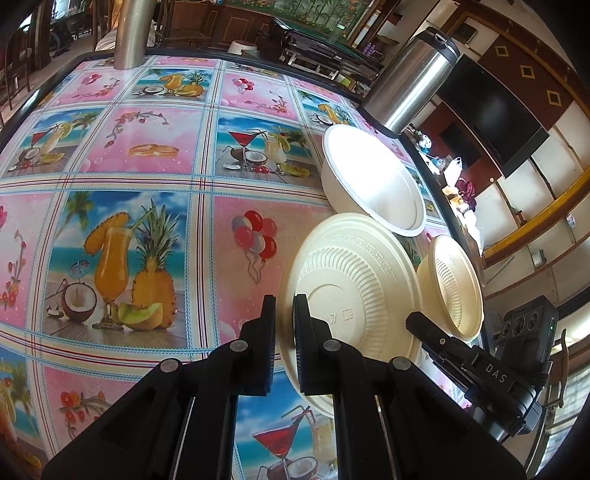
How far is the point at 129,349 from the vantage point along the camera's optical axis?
0.112 meters

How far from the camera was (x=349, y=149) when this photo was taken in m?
0.244

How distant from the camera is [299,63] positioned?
153.0 cm

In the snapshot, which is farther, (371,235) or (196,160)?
(196,160)

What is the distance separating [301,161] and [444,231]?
1.002 feet

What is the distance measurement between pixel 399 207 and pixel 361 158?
0.075m

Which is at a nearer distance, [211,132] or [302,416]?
[302,416]

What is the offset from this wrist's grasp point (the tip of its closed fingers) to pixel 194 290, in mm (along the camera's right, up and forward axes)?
(-63, 1, 20)

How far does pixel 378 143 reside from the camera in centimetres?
25.6

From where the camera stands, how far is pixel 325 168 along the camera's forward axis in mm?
211

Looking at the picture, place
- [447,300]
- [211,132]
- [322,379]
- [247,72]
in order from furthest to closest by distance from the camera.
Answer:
[247,72]
[447,300]
[211,132]
[322,379]

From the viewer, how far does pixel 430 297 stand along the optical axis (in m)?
0.199

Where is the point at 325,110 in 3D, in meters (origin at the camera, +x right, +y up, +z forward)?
(0.080, 0.248, 0.376)

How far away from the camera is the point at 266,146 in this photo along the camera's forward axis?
0.253m

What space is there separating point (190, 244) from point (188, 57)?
16.82 inches

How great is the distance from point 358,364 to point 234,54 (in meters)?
0.586

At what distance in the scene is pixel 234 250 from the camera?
0.176 m

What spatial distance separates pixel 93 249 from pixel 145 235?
4.6 cm

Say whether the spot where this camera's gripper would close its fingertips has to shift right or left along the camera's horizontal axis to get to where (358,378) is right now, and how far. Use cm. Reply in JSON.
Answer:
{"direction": "right", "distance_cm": 2.4}

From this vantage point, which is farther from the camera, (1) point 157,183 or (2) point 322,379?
(1) point 157,183

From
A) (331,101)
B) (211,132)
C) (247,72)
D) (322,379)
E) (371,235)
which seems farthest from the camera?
(331,101)

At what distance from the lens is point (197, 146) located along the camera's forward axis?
21.3 centimetres

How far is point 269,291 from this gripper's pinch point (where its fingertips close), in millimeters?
43

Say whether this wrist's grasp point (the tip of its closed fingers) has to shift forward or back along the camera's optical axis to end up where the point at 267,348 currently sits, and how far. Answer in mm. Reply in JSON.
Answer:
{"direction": "back", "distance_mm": 53}

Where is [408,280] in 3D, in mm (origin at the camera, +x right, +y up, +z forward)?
(111, -35, 178)

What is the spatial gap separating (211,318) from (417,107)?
55.8 cm

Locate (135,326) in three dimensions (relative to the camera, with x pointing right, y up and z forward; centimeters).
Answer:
(-9.9, -5.7, 12.1)
